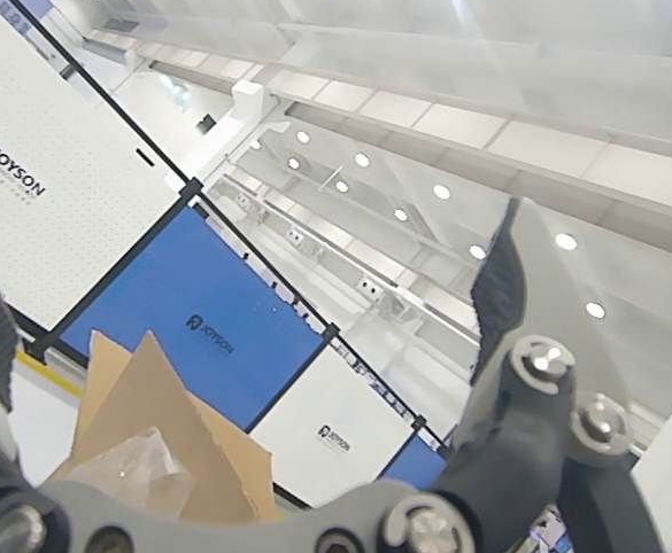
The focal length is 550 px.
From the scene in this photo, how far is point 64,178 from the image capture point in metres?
2.30

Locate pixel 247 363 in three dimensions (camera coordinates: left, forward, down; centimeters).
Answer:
(52.0, 337.1, 51.4)

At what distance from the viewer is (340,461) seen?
4252 mm

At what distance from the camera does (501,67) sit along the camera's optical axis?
923.2 centimetres

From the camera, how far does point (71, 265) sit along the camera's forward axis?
2.49 m

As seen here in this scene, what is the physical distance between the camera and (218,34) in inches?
480.08

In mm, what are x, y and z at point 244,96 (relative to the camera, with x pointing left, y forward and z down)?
(1887, 11351, -3834)

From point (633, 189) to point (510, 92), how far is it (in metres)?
2.53

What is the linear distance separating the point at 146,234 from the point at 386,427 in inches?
98.00

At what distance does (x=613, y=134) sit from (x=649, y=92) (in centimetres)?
90.9

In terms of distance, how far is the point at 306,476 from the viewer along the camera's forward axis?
410.6cm

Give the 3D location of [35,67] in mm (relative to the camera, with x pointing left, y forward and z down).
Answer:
(1245, 2014, -860)

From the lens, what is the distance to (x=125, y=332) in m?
2.83

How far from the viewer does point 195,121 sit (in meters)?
11.29

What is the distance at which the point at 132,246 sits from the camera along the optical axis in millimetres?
2633
